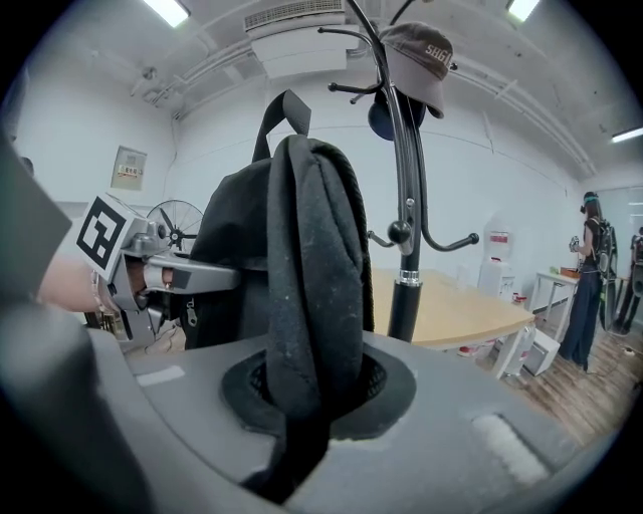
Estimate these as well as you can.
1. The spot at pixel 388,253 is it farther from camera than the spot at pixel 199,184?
No.
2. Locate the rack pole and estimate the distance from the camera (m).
405,271, 0.22 metres
